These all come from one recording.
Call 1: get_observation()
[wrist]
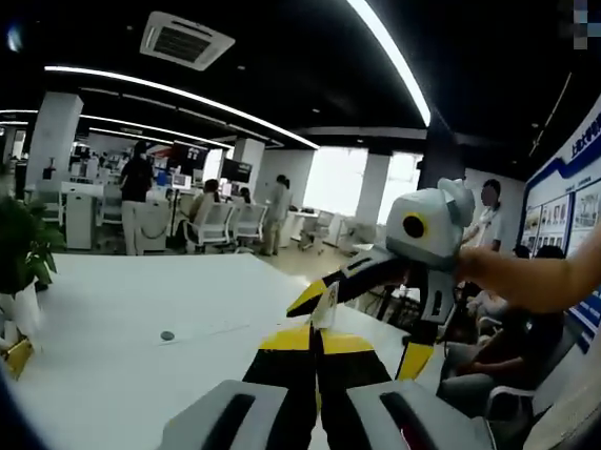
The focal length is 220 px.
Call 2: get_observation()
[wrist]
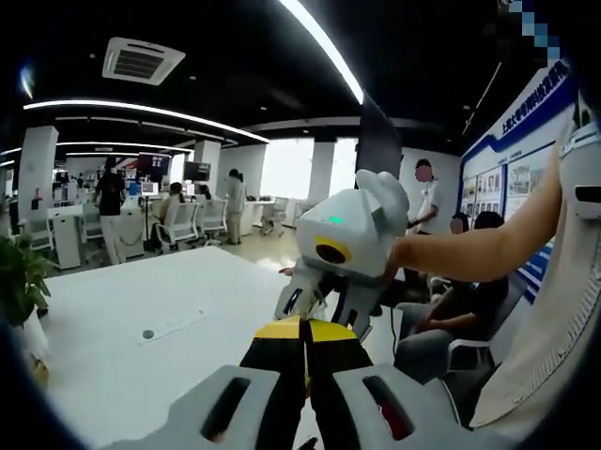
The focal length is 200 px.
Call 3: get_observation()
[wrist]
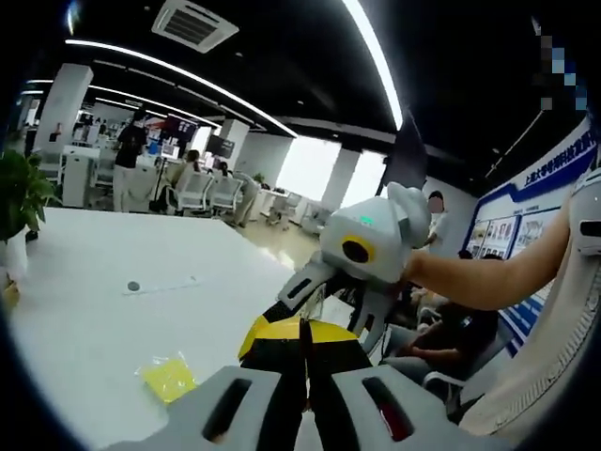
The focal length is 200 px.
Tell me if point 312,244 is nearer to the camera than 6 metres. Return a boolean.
True
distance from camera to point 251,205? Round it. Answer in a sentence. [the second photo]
Point 251,205 lies at roughly 4.6 metres from the camera.
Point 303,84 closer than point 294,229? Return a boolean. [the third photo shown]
True
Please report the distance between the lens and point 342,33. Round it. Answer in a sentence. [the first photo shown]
The camera depth at point 342,33 is 1.6 metres.
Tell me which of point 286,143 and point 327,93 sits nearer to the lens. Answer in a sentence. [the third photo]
In the depth comparison of point 286,143 and point 327,93, the closer one is point 327,93.
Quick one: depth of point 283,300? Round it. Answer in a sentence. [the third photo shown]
Point 283,300 appears at a camera distance of 0.2 metres.
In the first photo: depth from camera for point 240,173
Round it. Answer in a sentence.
In camera coordinates, point 240,173 has a depth of 3.8 metres.
